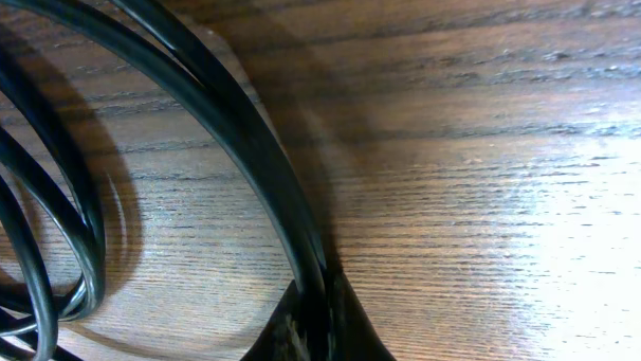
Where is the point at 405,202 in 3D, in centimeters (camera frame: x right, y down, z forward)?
(2.0, 0.5, 8.1)

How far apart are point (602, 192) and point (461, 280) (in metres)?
0.036

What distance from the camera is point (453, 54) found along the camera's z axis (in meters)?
0.064

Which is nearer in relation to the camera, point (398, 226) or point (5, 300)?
point (398, 226)

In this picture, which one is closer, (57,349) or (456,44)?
(456,44)

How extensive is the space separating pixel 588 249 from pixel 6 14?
5.74 inches

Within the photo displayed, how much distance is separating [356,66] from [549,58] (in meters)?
0.035

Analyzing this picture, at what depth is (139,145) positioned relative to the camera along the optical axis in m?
0.092

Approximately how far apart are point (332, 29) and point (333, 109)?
0.016m

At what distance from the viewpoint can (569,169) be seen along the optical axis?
2.71 inches

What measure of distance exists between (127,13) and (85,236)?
0.076 meters

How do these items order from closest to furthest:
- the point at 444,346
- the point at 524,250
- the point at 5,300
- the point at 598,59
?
1. the point at 598,59
2. the point at 524,250
3. the point at 444,346
4. the point at 5,300

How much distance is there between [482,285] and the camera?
8.7 cm

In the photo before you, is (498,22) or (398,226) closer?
(498,22)

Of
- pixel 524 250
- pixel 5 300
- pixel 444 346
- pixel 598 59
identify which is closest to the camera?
pixel 598 59

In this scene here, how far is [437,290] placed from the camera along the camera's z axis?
0.299ft

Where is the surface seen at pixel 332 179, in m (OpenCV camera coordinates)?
(0.003, 0.000, 0.083)

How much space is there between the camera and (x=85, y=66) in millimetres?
83

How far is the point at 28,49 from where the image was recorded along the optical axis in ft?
0.278

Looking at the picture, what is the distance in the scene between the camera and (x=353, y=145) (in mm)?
77

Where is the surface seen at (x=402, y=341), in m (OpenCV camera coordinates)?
(0.025, 0.048, 0.103)

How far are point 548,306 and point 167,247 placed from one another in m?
0.109

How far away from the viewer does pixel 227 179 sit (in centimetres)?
9.0
